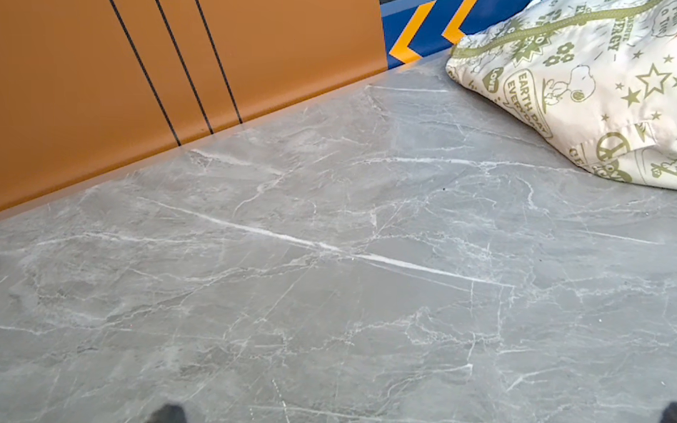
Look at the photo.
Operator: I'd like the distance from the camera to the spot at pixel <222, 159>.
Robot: Roughly 53.9 centimeters.
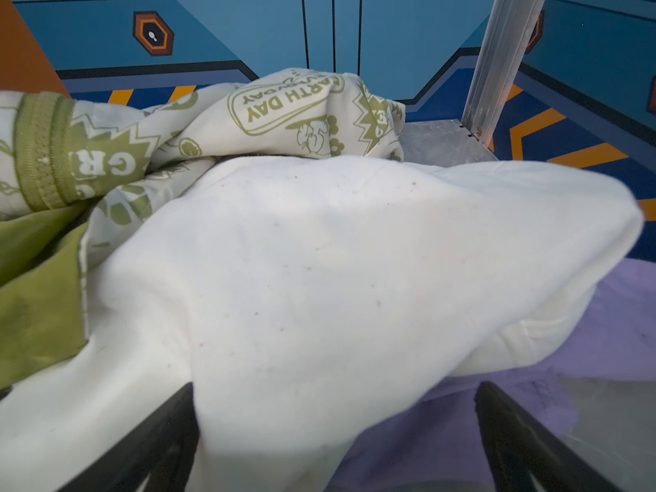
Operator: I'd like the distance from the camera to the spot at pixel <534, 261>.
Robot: Roughly 8.2 centimeters.
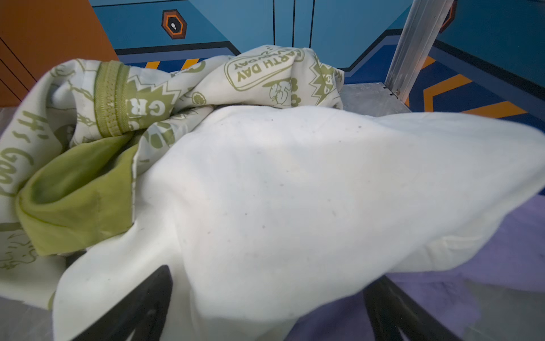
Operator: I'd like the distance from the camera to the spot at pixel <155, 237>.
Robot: Roughly 9.8 centimeters.
